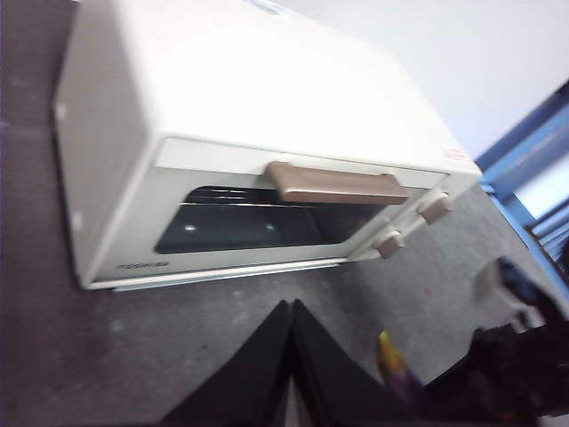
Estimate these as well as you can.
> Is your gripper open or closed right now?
The gripper looks open, with a gap between its dark fingers.
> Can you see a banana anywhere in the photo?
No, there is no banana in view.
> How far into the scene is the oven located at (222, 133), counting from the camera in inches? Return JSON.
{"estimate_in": 9.2}
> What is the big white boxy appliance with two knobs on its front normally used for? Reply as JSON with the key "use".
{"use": "heating, toasting or baking food"}
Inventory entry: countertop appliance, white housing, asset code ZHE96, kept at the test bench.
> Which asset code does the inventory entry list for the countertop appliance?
Asset code ZHE96
